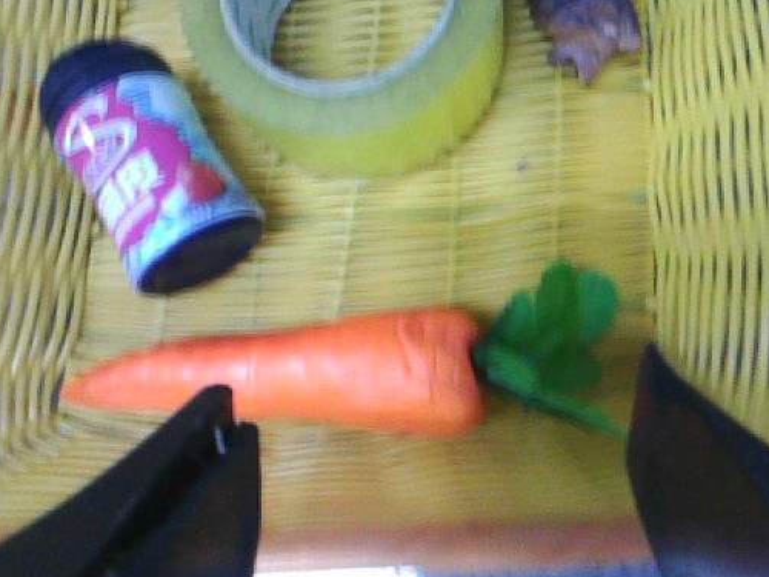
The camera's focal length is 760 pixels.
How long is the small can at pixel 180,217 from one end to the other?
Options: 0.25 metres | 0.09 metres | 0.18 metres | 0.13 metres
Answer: 0.09 metres
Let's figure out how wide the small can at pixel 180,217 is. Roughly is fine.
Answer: 0.04 metres
